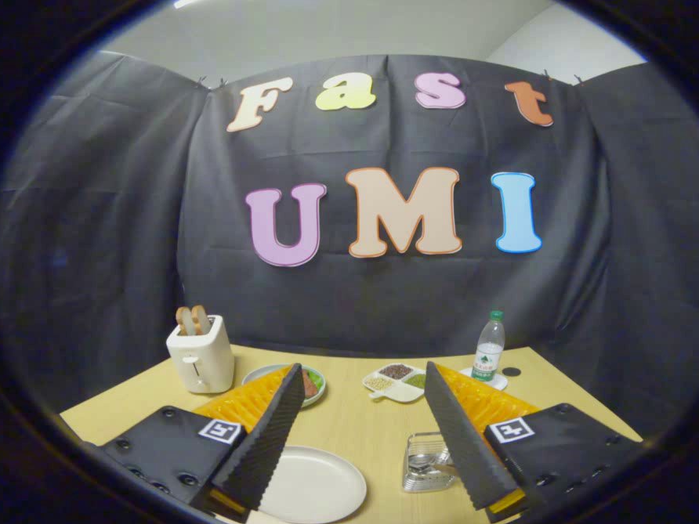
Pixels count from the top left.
How far does the spot at pixel (401, 350) sit from the spot at pixel (565, 181) (centimetres)? Number only.
Answer:
91.4
How far does the camera sit from the spot at pixel (537, 141) (centimetres)? Number only.
Answer:
63.9
I'd like the distance from the camera to the spot at pixel (401, 350). Report lengths in centimetres. Number only.
Answer:
80.6
distance camera the spot at pixel (565, 181)
Report lengths in centimetres. Number only.
Answer:
62.5
Measure how far the spot at pixel (537, 141) and the spot at pixel (478, 319) are from each other. Report lengths in centimetres. Number only.
Answer:
77.9
what depth is the spot at pixel (427, 350) at
Report lengths in centimetres. Number only.
Answer:
79.1
Quick one: depth of the spot at pixel (353, 236) (centimetres)? Number only.
Answer:
79.8
